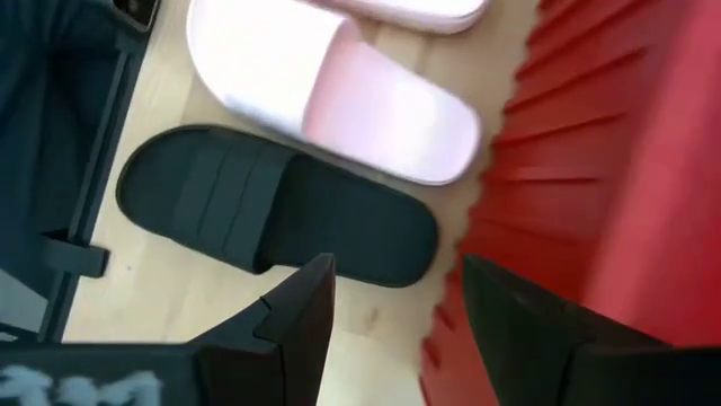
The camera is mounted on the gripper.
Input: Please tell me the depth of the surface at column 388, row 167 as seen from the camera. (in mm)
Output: Somewhere near 289 mm.
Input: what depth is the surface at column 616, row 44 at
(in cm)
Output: Around 17 cm.
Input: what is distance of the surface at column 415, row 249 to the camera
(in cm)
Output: About 30 cm from the camera.
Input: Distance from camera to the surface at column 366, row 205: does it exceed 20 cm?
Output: yep
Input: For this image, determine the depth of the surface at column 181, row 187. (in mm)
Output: Roughly 271 mm.
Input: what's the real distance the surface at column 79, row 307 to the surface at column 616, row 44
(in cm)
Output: About 42 cm apart.
